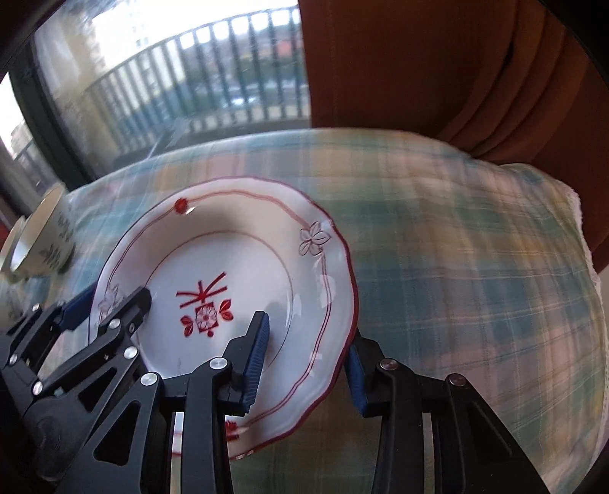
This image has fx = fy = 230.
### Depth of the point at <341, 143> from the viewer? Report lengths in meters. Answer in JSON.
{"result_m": 0.198}

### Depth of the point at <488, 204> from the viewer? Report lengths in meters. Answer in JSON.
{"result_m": 0.169}

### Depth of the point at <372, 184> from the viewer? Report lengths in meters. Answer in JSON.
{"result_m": 0.183}

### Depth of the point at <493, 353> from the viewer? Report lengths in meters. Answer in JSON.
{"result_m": 0.106}

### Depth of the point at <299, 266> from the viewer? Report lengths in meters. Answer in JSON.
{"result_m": 0.130}

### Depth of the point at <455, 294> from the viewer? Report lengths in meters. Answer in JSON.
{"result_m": 0.131}

